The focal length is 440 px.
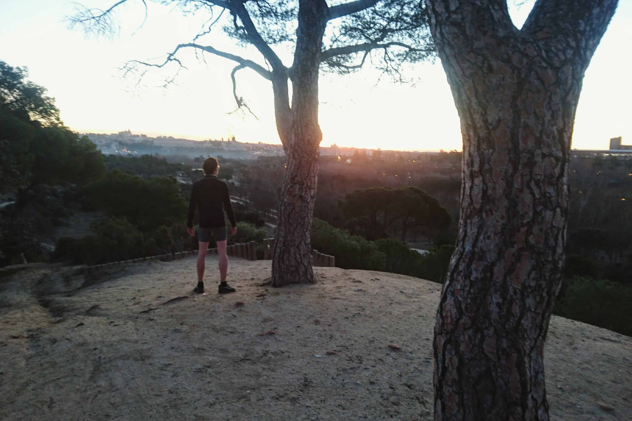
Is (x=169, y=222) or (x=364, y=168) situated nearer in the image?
(x=169, y=222)

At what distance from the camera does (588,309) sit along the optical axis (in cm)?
571

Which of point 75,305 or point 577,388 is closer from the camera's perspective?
point 577,388

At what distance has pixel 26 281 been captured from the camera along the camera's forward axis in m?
7.80

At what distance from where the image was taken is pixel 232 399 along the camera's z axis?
275 centimetres

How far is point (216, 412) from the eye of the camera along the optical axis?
2.61 m

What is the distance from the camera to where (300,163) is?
5.68 m

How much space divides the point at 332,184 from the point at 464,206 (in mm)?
25804

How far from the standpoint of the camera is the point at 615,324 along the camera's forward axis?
5.52m

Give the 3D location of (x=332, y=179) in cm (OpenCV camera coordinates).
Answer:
(108, -197, 2841)

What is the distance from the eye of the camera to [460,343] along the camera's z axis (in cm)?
191

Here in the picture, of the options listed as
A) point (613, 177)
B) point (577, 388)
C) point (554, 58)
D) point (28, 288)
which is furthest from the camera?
point (613, 177)

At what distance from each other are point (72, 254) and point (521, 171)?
10429 mm

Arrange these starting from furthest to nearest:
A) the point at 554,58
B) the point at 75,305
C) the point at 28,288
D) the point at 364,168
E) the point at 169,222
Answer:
the point at 364,168 > the point at 169,222 > the point at 28,288 > the point at 75,305 > the point at 554,58

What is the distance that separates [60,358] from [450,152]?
84.1 feet

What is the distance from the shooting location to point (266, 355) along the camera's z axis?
3.42 metres

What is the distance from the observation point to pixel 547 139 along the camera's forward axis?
177 centimetres

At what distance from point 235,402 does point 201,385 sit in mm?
335

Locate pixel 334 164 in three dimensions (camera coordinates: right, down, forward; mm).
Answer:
(1437, -3635, 34938)

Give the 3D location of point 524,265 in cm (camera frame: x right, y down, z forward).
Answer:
(85, 22, 180)

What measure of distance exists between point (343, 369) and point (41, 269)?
26.7ft

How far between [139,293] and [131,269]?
2.63 m

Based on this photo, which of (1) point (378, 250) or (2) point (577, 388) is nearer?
(2) point (577, 388)
